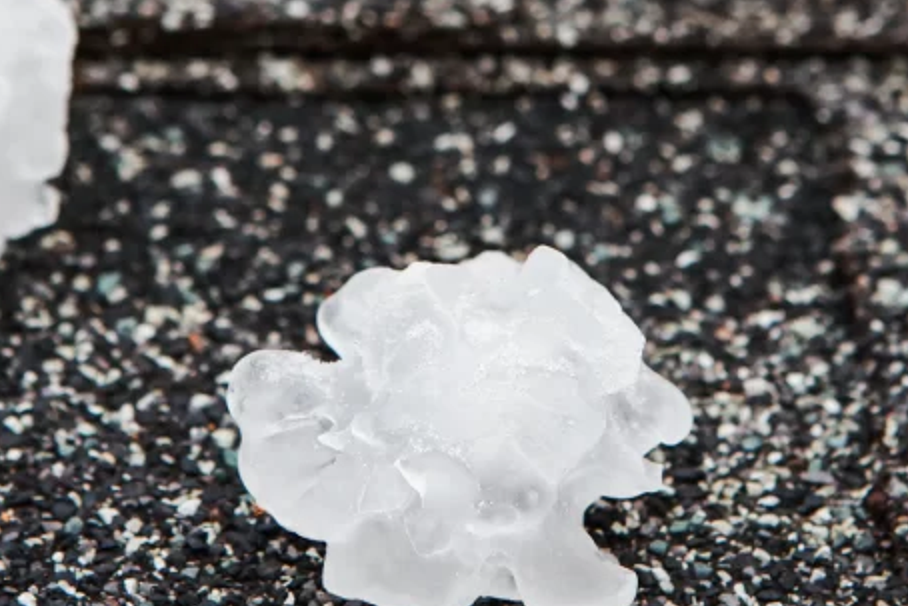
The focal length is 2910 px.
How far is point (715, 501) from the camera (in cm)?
29.4
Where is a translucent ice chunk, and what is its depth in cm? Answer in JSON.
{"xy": [461, 437], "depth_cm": 27.6}
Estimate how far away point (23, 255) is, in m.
0.310
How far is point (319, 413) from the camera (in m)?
0.282
